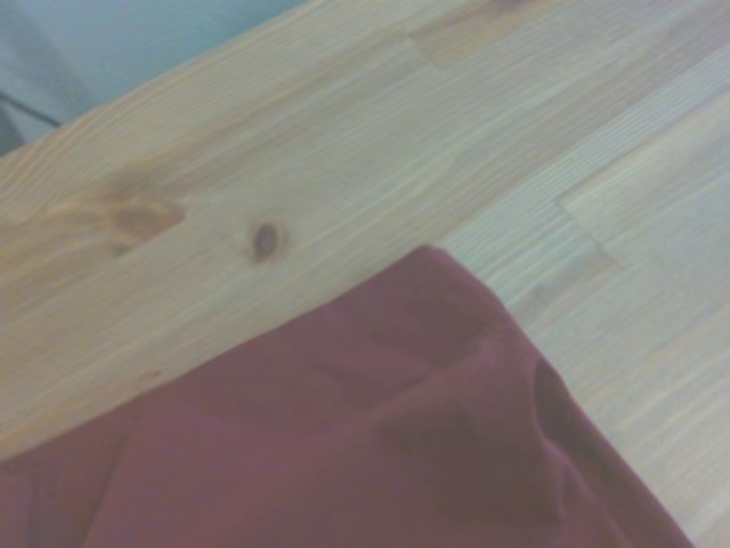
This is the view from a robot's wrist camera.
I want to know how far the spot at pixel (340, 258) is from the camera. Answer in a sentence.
The camera is 32.9 centimetres from the spot at pixel (340, 258).
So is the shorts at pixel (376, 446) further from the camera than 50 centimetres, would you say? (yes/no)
no
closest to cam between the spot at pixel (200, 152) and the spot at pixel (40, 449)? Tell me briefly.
The spot at pixel (40, 449), I think.
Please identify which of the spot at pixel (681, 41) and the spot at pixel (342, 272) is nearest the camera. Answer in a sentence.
The spot at pixel (342, 272) is nearer.
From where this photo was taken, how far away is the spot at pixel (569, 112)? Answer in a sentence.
I'd estimate 36.4 centimetres.
